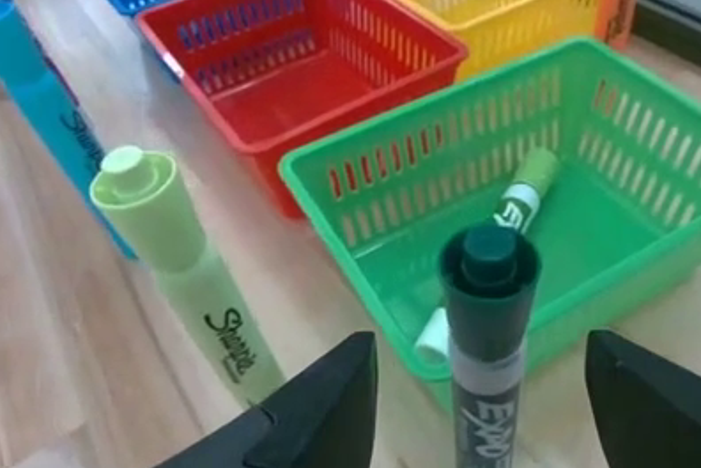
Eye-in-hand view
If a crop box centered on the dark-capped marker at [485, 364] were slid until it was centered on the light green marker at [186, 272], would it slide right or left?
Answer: left
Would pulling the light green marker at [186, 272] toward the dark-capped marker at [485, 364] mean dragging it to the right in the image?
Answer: yes
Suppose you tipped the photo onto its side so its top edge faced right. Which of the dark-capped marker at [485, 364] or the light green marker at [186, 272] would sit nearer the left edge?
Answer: the dark-capped marker
